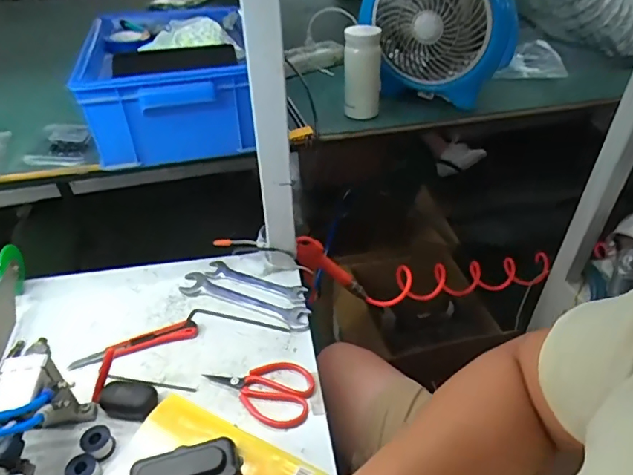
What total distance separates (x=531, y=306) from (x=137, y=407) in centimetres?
86.9

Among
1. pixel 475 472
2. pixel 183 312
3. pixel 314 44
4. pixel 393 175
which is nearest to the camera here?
pixel 475 472

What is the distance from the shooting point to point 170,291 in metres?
0.696

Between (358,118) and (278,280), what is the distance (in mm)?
298

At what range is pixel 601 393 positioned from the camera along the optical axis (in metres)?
0.299

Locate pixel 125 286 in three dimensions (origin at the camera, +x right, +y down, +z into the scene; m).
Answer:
(-0.270, 0.070, 0.693)

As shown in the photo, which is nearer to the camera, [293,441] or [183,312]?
[293,441]

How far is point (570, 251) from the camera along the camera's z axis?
0.970m

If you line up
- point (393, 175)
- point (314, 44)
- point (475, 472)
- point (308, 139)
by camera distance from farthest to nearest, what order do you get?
1. point (393, 175)
2. point (314, 44)
3. point (308, 139)
4. point (475, 472)

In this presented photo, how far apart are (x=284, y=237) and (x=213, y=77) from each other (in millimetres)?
232

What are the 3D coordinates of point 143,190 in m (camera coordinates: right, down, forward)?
(-0.614, -0.167, 1.728)

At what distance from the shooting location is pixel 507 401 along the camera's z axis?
0.366 meters

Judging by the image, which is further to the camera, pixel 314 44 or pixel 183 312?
pixel 314 44

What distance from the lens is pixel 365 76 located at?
2.524 feet

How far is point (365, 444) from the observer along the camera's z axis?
0.654m

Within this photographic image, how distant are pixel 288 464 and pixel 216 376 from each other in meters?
0.139

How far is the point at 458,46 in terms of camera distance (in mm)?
762

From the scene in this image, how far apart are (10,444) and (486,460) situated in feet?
1.308

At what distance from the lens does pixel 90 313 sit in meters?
0.664

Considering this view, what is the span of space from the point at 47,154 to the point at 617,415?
74.0 centimetres

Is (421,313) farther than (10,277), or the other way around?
(421,313)

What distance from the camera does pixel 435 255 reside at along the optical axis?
1210 millimetres

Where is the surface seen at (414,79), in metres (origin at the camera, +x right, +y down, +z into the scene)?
(0.166, -0.267, 0.821)
